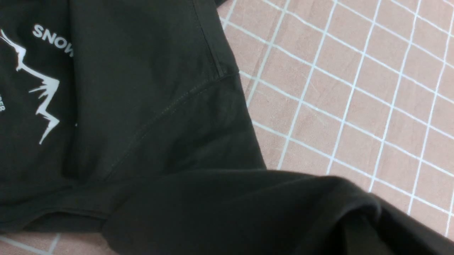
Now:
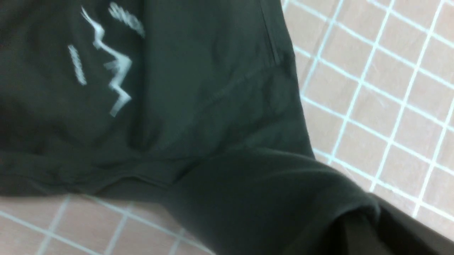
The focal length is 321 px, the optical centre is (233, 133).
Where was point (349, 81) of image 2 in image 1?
[289, 101]
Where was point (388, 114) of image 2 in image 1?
[328, 132]
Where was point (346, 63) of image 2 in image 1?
[286, 84]
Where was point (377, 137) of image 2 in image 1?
[320, 155]
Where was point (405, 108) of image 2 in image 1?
[345, 126]
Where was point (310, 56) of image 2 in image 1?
[251, 77]
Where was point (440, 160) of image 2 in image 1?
[380, 175]
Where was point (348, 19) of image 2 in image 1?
[286, 42]
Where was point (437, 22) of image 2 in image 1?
[369, 44]
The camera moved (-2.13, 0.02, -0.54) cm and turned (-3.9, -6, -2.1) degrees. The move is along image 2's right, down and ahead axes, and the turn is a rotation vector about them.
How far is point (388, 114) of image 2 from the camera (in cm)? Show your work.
Same point in image 1: (328, 132)
Lens distortion: small
Corrected for the turn = (328, 132) rotated by (3.9, 6, 2.1) degrees = (367, 114)
Disparity in x = 367 - 388 = -21 px
Pixels from centre = 367 - 233 = 134 px
Depth = (focal length * move right - pixels from centre * move ahead) / disparity = (321 * (-2.13) - 134 * (-0.54)) / (-21) = (-683.73 - (-72.36)) / (-21) = -611.37 / (-21) = 29.1 cm
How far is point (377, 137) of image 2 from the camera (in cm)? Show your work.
Same point in image 1: (320, 155)
Lens distortion: small
Corrected for the turn = (320, 155) rotated by (3.9, 6, 2.1) degrees = (356, 137)
Disparity in x = 356 - 377 = -21 px
Pixels from centre = 356 - 233 = 123 px
Depth = (focal length * move right - pixels from centre * move ahead) / disparity = (321 * (-2.13) - 123 * (-0.54)) / (-21) = (-683.73 - (-66.42)) / (-21) = -617.31 / (-21) = 29.4 cm
